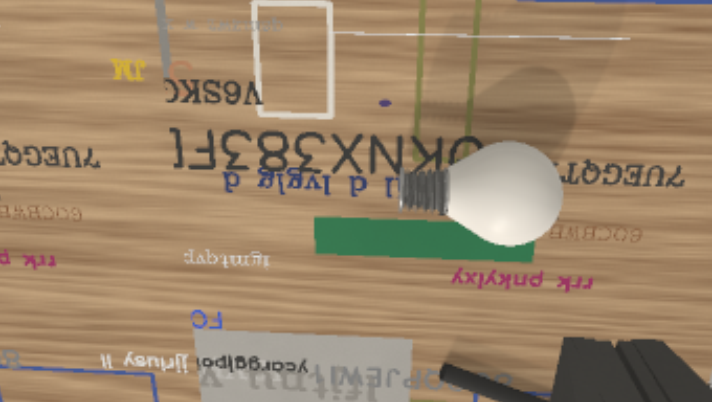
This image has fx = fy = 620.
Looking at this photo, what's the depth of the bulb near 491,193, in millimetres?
approx. 168 millimetres
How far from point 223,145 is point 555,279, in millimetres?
approx. 119 millimetres
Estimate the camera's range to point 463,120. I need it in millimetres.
approx. 187 millimetres
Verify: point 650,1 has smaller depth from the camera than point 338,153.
yes
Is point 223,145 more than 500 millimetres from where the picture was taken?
no
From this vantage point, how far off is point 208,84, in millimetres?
approx. 187 millimetres
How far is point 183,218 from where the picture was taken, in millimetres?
approx. 210 millimetres
